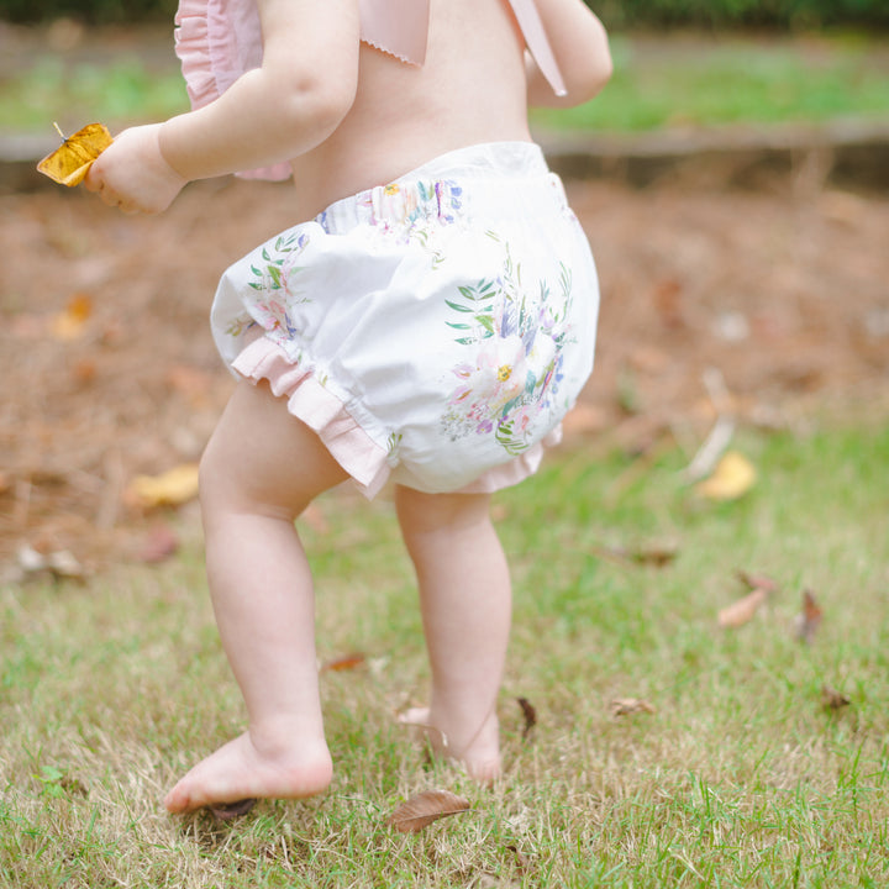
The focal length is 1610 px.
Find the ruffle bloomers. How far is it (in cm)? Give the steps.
Pixel: (426, 320)
Endpoints: (237, 372), (593, 275)
Apparent size = √((593 − 237)² + (372 − 275)²) = 369 px
True size ≈ 25.0 cm
Depth = focal length × true size / apparent size = 1610 × 25.0 / 369 = 109.1 cm
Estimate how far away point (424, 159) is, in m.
1.11
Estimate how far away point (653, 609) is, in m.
1.48
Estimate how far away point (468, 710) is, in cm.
123.2
